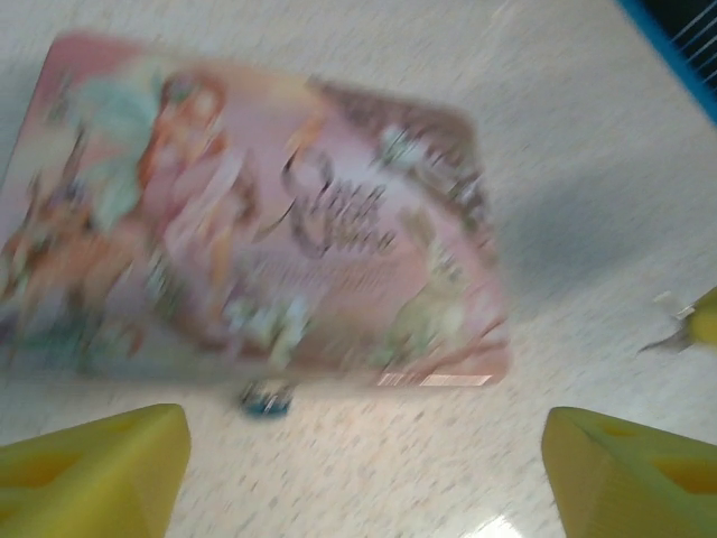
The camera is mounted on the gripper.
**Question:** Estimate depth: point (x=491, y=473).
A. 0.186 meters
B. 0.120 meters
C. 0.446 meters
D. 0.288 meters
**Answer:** D

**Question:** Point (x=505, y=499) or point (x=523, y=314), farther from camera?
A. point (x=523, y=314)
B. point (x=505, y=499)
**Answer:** A

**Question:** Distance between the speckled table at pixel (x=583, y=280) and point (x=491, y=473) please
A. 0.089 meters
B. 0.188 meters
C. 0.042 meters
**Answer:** B

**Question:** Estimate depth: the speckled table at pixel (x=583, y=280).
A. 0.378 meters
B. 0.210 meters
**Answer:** A

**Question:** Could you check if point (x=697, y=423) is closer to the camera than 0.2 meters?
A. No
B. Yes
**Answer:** A

